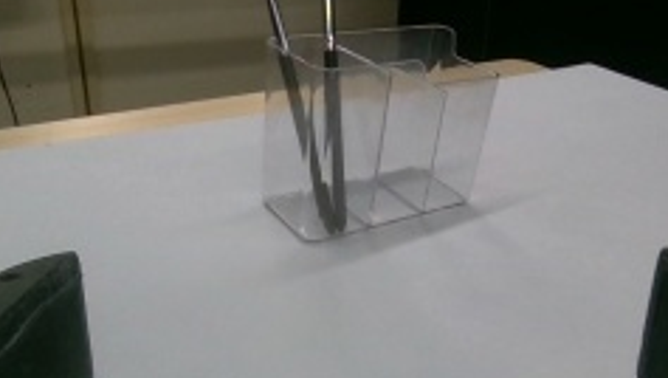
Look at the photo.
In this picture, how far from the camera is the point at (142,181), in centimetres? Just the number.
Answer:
39.1
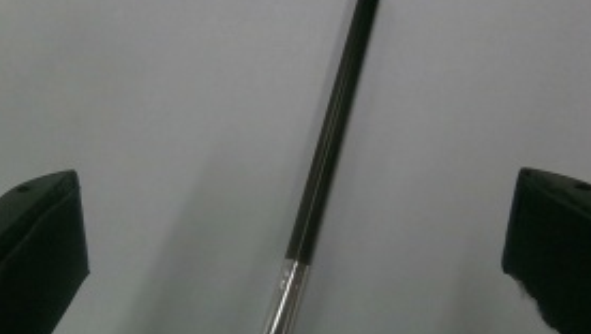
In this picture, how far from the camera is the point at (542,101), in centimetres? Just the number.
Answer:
16.7
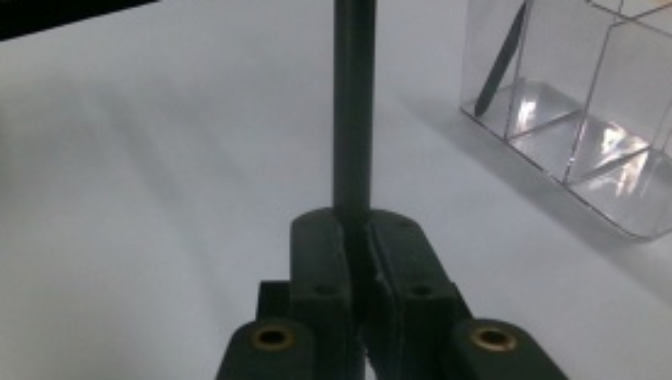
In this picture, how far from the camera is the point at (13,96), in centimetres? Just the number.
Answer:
37.3
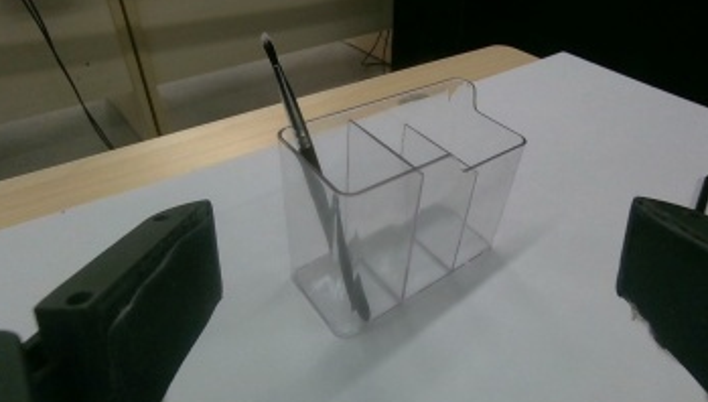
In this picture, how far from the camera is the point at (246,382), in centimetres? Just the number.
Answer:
22.2
